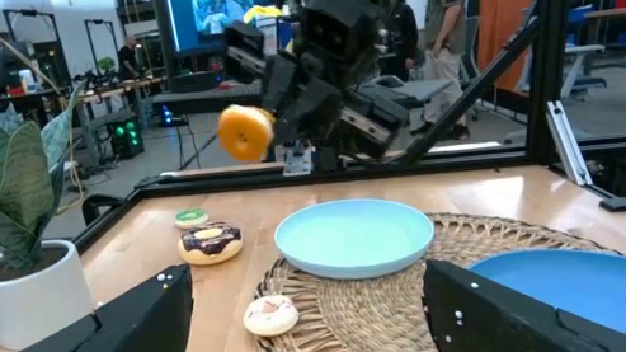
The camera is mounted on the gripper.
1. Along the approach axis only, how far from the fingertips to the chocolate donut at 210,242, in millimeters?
roughly 365 millimeters
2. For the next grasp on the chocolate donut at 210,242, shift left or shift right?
left
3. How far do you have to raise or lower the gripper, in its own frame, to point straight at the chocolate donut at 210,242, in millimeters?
down 168 millimeters
